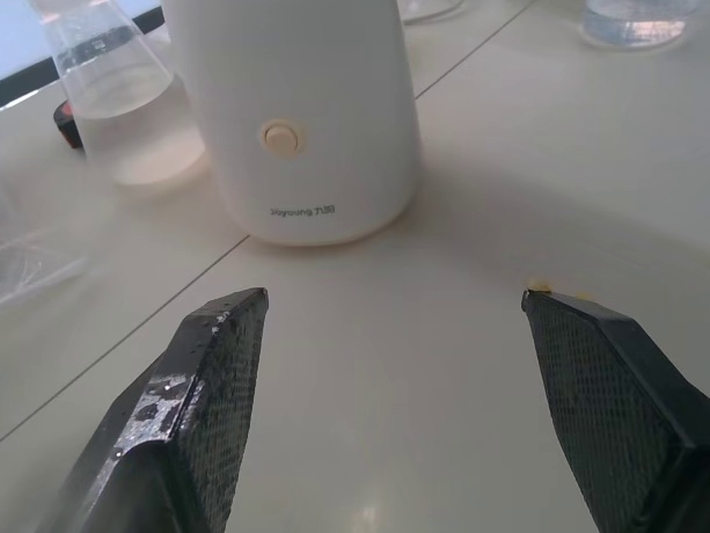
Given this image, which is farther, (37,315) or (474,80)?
(474,80)

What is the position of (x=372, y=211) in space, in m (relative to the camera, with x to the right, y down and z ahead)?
(0.010, -0.033, 0.271)

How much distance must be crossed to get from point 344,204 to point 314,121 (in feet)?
0.172

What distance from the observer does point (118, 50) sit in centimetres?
30.8

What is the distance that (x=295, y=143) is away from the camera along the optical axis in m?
0.233

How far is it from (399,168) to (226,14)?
0.397ft

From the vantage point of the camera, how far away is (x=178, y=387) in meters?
0.062

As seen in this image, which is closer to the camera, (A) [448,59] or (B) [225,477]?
(B) [225,477]

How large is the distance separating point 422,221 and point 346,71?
0.351 ft

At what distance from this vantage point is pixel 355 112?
0.759 feet

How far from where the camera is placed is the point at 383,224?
0.282 m

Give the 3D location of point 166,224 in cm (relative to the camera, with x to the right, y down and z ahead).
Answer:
(-13.8, -3.1, 33.1)

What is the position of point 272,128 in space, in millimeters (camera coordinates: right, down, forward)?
(-42, -70, 228)

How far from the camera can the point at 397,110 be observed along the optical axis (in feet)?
0.830

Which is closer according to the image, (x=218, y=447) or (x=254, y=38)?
(x=218, y=447)

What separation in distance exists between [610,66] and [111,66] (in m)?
0.387

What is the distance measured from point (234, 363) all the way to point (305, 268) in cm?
20.5

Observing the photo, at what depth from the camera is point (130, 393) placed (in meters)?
0.063

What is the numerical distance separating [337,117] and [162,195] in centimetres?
19.0

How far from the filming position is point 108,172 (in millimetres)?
361

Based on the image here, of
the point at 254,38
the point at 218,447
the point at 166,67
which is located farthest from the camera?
the point at 166,67

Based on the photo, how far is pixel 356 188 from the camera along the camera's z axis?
25.7cm

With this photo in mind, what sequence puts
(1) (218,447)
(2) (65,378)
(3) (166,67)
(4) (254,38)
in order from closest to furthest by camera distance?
(1) (218,447) < (4) (254,38) < (2) (65,378) < (3) (166,67)
